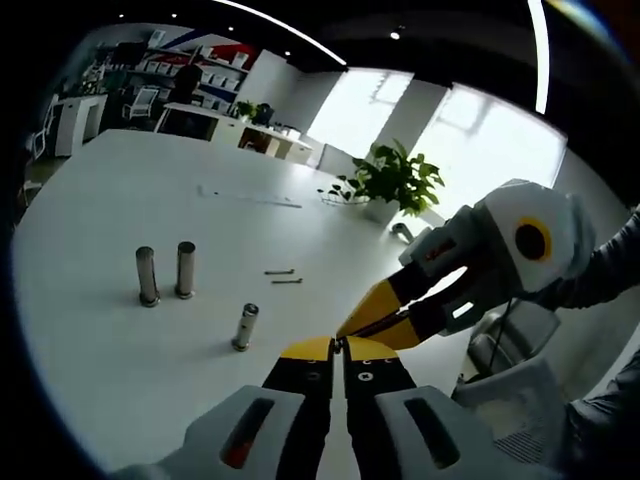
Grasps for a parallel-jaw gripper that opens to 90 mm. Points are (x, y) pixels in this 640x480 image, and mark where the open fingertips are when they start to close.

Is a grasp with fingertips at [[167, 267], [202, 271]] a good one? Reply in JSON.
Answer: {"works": true}

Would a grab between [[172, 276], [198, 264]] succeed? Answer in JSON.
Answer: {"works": true}

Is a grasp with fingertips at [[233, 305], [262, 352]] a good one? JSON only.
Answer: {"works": true}

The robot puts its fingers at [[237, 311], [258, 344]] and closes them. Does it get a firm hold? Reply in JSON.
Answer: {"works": true}

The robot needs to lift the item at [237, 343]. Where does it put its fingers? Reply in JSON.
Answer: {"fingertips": [[226, 314], [266, 342]]}

